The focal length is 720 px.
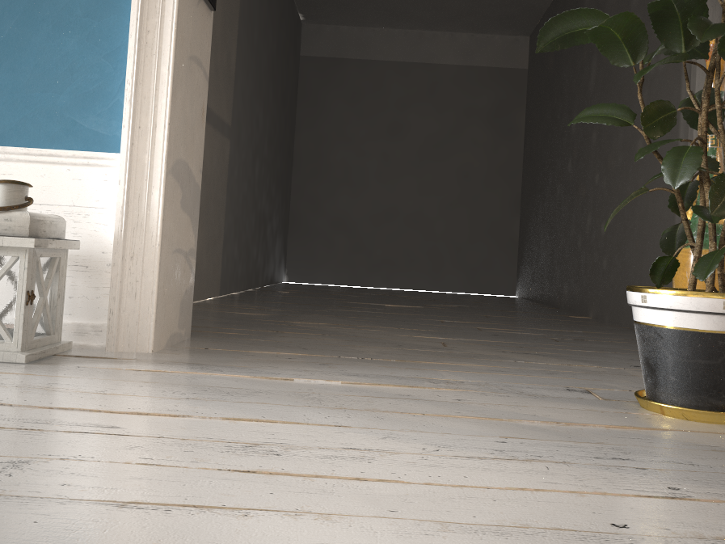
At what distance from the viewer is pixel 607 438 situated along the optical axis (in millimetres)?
1427

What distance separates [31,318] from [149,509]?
1210 mm

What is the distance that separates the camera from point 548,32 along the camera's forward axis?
203 cm

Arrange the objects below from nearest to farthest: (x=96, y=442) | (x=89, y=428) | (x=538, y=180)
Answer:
(x=96, y=442), (x=89, y=428), (x=538, y=180)

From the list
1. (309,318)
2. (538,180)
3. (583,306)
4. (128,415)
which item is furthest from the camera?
(538,180)

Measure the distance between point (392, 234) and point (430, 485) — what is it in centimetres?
716

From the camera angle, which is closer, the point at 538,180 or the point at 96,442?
the point at 96,442

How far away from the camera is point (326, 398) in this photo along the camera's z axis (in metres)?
1.65

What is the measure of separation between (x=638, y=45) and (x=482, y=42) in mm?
6752

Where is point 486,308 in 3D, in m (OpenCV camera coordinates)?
(0.96, 0.28, 5.49)

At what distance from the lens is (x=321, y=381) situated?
1.86 metres

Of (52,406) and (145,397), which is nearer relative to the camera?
(52,406)

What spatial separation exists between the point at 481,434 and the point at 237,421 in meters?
0.47

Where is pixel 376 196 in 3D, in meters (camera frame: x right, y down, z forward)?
(0.16, -0.86, 8.17)

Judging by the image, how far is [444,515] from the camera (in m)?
0.94

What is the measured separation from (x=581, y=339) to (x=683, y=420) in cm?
181

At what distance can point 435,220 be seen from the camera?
815 centimetres

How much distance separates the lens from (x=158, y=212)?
7.13ft

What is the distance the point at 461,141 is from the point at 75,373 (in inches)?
270

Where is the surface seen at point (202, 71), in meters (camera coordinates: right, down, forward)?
(-0.56, -0.70, 2.49)

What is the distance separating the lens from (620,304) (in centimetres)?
452

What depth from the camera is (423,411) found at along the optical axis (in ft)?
5.13
